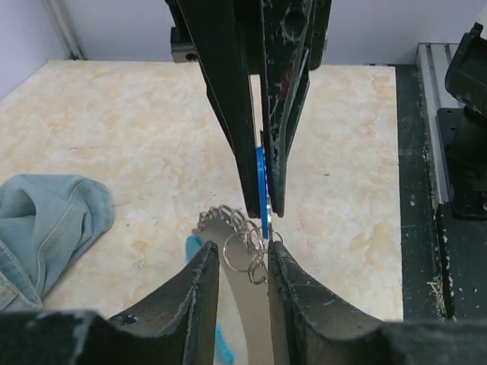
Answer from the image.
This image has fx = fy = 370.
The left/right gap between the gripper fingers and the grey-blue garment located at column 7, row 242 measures 0.256 metres to the left.
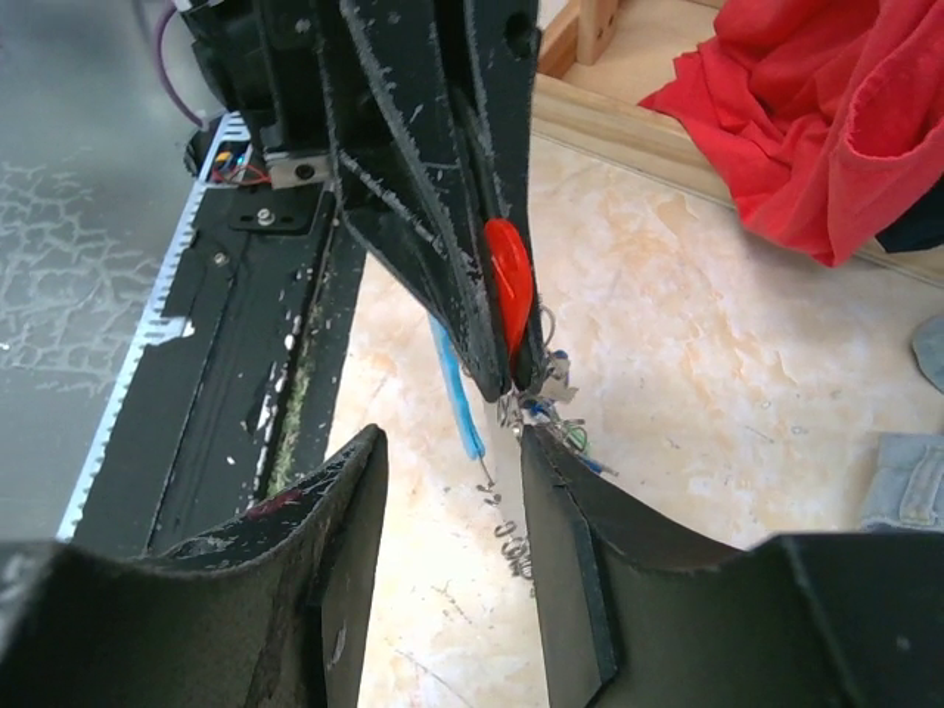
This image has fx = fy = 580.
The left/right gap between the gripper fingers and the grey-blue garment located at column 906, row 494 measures 0.228 metres to the right.
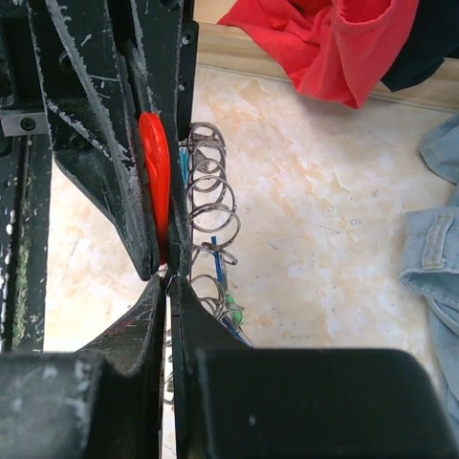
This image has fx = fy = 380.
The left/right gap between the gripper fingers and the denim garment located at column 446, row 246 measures 0.200 metres to the right.
